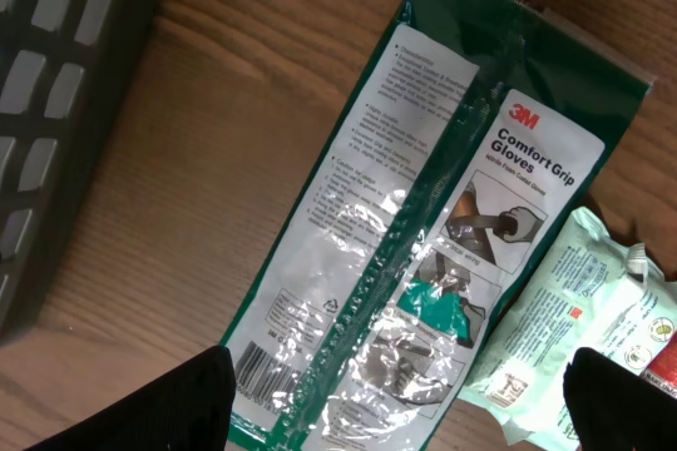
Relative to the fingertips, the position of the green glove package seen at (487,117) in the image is higher.
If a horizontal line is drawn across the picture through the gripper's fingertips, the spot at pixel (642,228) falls above it.
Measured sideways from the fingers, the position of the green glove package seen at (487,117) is 47 millimetres right.
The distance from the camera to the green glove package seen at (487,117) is 211 millimetres.
